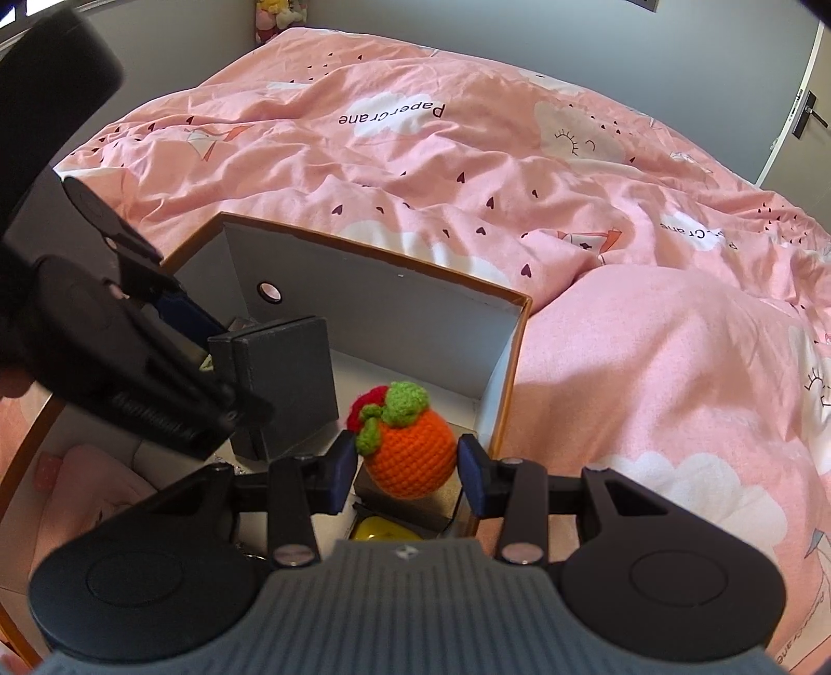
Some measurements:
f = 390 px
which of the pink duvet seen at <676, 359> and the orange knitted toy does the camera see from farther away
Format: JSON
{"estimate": "pink duvet"}
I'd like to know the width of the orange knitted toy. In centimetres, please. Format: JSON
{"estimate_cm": 3.4}
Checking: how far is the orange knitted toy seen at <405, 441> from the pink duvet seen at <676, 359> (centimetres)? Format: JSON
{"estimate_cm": 19.5}
